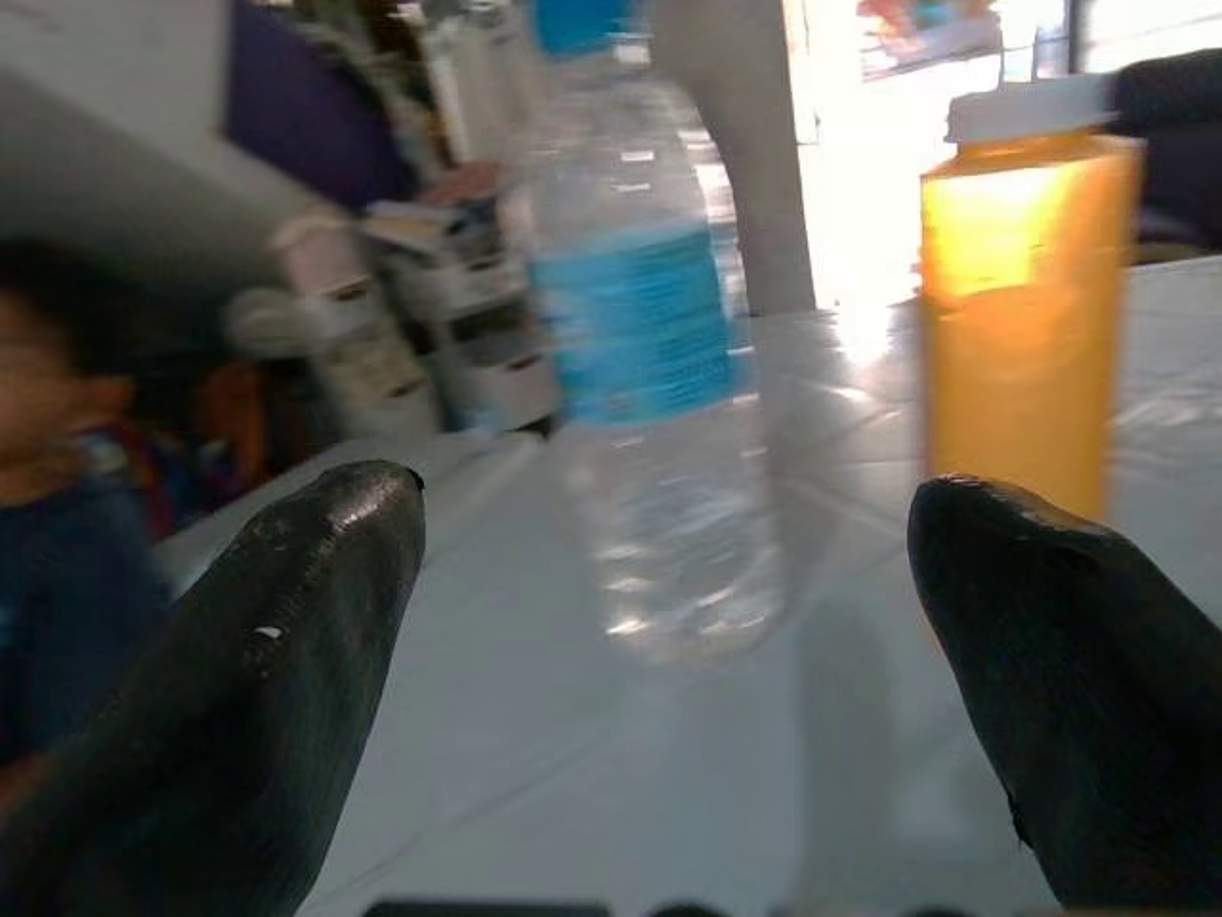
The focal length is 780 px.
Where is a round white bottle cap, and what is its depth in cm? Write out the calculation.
Pixel: (1045, 106)
Opposite edges: (1025, 82), (1032, 135)
Apparent size = sqrt((1032 - 1025)^2 + (135 - 82)^2) = 53 px
Physical size: about 1.3 cm
Distance from the camera = focal length * physical size / apparent size = 780 * 1.3 / 53 = 19.1 cm
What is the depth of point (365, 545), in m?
0.08
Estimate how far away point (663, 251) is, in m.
0.22
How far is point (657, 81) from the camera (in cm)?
22.5
